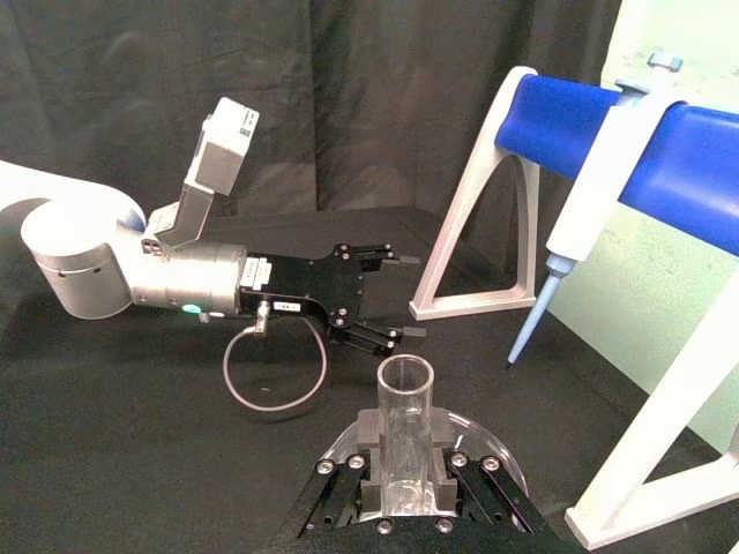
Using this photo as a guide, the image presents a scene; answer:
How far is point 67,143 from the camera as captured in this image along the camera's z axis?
2.121 ft

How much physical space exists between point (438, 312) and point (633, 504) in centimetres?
26.7

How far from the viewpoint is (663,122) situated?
0.290m

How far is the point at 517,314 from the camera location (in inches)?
22.06

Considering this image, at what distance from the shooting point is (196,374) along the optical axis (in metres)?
0.428

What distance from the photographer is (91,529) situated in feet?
0.977

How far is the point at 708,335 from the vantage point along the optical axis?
0.245 metres

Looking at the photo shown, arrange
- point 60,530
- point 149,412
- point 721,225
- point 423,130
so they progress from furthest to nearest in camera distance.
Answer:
point 423,130 > point 149,412 > point 60,530 > point 721,225

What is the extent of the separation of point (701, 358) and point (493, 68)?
63.2cm

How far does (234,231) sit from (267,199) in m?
0.090

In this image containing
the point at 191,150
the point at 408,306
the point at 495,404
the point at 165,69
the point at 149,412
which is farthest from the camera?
the point at 191,150

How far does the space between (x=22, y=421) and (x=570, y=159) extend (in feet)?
1.610

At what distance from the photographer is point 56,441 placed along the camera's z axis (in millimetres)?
353

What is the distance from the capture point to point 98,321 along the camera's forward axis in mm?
488

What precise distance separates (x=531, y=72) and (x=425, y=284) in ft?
0.791

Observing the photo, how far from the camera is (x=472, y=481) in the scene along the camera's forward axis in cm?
13.3

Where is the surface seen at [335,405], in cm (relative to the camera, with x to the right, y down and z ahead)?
(-3.0, 11.4, 40.5)

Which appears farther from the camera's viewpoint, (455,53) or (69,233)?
(455,53)

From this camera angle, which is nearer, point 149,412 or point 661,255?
point 149,412

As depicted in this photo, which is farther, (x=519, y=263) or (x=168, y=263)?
(x=519, y=263)

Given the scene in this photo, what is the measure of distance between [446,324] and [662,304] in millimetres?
434

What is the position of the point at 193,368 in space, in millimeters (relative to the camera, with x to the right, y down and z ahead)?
(-168, 87, 434)

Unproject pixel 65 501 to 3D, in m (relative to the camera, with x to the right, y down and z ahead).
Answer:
(-0.211, 0.155, 0.313)
